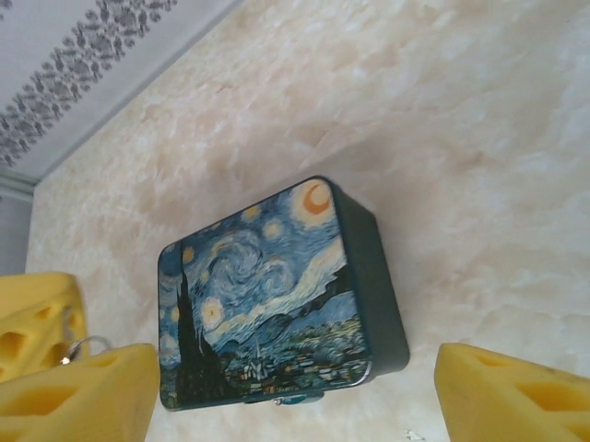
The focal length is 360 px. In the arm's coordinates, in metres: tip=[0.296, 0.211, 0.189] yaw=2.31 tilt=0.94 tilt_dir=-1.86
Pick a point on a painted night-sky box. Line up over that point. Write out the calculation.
Painted night-sky box: at (259, 312)
Spot straight below the gripper: (454, 348)
Offset right in the image ≈ -0.101 m
Offset up in the image ≈ 0.023 m
Image right, in the arm's axes = (cos(yaw), sin(yaw)) = (cos(2.31), sin(2.31)) = (-0.674, 0.739)
Image up, in the arm's axes = (-sin(yaw), cos(yaw)) = (-0.739, -0.674)
Move = offset right * image right + offset up * image up = -0.101 * (-0.674, 0.739) + 0.023 * (-0.739, -0.674) = (0.051, -0.090) m
Target = tip + move = (0.296, 0.211) + (0.051, -0.090) = (0.347, 0.121) m
Distance to move = sqrt(0.051^2 + (-0.090)^2) = 0.103 m
Lined up before moving (within 0.02 m)? 0.103 >= 0.02, so no
